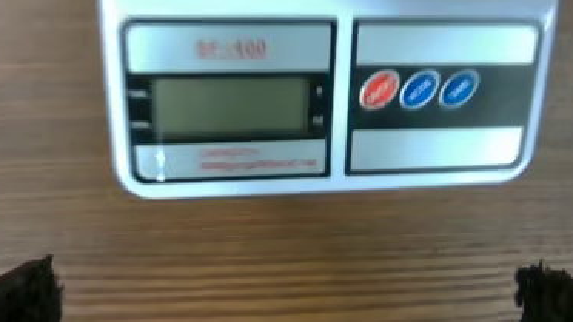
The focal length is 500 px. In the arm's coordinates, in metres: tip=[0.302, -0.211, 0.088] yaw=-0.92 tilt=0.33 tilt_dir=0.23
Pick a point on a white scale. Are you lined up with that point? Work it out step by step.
White scale: at (268, 100)
Going straight down, the gripper lands at: (266, 177)
Error right in the picture ≈ 0.001 m
Error up in the picture ≈ 0.027 m
Picture right, in the arm's axes = (cos(yaw), sin(yaw)) = (cos(-0.92), sin(-0.92)) = (0.606, -0.796)
Picture up, in the arm's axes = (-sin(yaw), cos(yaw)) = (0.796, 0.606)
Move = error right · picture right + error up · picture up = 0.001 · (0.606, -0.796) + 0.027 · (0.796, 0.606) = (0.022, 0.016) m
Target = tip + move = (0.302, -0.211) + (0.022, 0.016) = (0.324, -0.195) m
Length of the move = √(0.022² + 0.016²) = 0.027 m
Lined up (within 0.02 m)? 0.027 ≥ 0.02, so no
